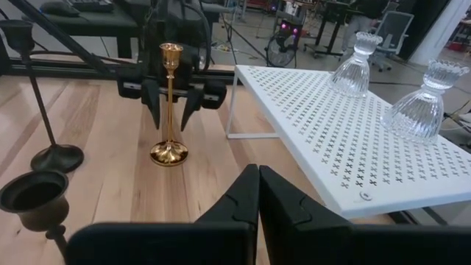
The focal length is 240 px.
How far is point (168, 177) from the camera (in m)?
0.383
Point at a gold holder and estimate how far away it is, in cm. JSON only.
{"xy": [169, 152], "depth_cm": 41.6}
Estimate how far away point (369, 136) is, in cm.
28.4
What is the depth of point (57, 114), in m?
0.471
